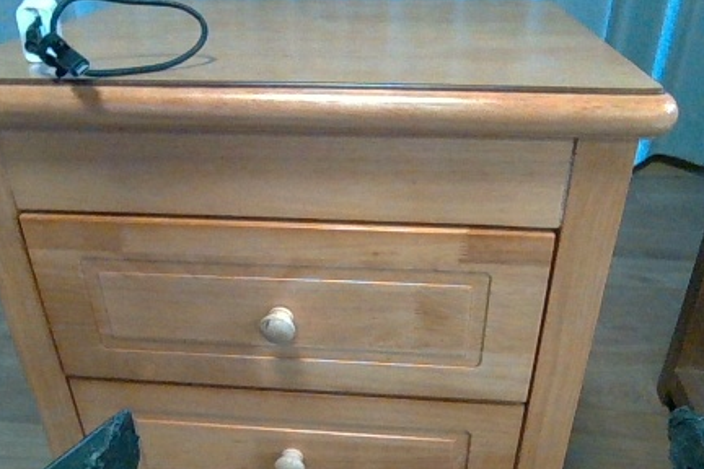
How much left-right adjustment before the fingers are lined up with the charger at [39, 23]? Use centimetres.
Left 19.9cm.
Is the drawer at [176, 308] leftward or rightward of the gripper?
Left.
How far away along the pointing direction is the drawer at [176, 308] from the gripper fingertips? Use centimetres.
33.8cm.
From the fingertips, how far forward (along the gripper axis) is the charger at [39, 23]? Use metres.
0.357m.
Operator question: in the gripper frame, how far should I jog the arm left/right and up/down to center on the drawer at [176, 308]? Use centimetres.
Left 13.2cm, then down 19.3cm.
